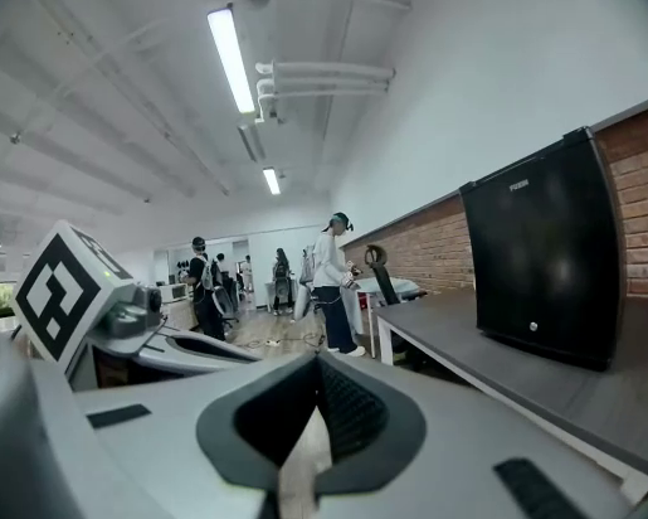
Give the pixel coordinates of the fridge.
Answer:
[539,252]

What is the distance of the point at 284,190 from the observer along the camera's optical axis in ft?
16.29

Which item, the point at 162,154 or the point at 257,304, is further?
the point at 257,304

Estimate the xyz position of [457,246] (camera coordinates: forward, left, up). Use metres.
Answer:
(1.374, -1.086, 0.107)

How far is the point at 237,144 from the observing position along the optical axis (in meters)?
2.96

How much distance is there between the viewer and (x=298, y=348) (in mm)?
2382

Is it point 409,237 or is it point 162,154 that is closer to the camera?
point 409,237

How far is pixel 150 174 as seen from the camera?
3.21 m

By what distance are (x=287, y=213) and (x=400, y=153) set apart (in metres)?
3.69

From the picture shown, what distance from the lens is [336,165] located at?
3865 mm

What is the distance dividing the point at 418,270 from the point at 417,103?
162.7 cm

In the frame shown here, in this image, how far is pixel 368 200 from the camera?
277.6cm

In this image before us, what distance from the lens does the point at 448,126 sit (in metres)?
1.05

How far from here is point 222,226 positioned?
468.7cm

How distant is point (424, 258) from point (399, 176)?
2.921 feet

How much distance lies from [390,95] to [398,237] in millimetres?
1642

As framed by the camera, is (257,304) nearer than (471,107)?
No

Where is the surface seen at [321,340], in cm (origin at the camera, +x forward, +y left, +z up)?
(254.8, 3.2, -113.8)
